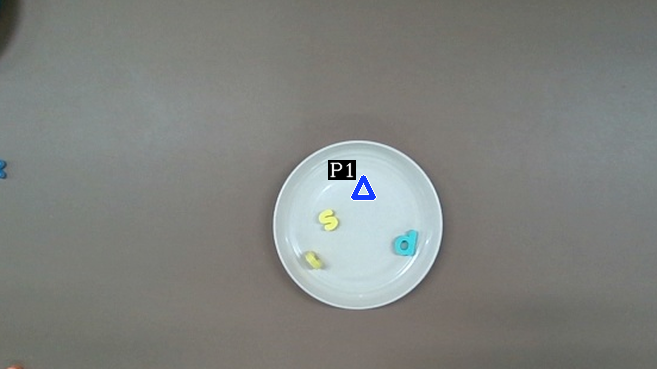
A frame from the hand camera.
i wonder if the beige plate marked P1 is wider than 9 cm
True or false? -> true
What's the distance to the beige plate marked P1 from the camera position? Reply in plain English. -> Approximately 55.4 cm.
